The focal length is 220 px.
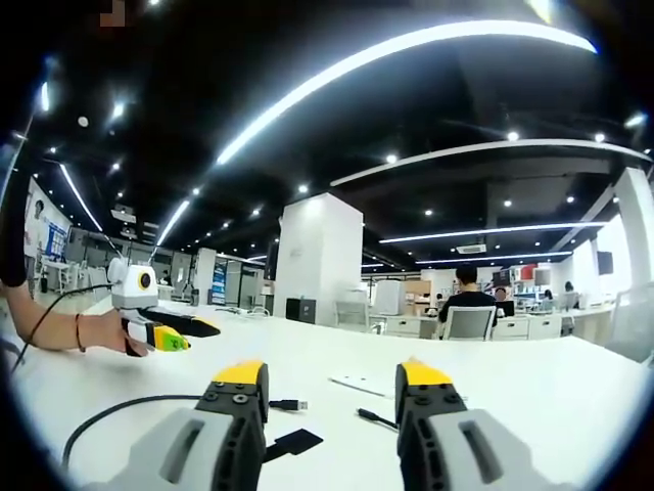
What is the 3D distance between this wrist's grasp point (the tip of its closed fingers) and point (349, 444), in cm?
14.5

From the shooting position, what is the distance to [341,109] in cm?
191.9

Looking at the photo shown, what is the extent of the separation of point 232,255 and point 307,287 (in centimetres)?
345.9

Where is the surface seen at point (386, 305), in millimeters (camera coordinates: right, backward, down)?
(633, -2330, 503)

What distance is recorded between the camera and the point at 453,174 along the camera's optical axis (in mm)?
2649

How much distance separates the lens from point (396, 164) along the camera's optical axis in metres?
2.451

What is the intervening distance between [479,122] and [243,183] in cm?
360.4

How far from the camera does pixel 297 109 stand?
6.348ft

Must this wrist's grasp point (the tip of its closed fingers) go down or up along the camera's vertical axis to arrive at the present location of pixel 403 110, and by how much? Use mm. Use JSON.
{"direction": "up", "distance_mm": 1660}

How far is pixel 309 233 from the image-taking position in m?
3.154

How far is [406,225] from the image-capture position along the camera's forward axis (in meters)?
4.469

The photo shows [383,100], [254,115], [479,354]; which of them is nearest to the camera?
[479,354]

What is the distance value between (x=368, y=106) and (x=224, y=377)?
2.476 meters

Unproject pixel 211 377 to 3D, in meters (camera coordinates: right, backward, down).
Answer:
(-0.205, -0.289, 0.202)

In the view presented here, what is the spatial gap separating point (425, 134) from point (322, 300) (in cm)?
250.8

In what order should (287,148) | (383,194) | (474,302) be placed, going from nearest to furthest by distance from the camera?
(474,302) → (287,148) → (383,194)

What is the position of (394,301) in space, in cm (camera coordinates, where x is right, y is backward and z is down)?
(71.2, -227.9, 44.9)

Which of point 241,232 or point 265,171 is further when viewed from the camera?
point 241,232

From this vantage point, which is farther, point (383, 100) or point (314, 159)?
point (314, 159)

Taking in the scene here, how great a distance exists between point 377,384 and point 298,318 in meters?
2.408

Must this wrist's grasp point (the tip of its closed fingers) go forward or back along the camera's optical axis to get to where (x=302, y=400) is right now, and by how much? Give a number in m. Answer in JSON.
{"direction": "forward", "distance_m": 0.146}

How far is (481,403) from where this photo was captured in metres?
0.210

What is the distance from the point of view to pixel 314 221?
313.8 centimetres

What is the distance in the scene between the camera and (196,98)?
1.543 m

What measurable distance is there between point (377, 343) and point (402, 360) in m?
0.256

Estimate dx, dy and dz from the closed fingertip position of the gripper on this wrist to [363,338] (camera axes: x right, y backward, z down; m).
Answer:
(0.126, -0.727, 0.269)

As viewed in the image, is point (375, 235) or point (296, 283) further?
point (375, 235)
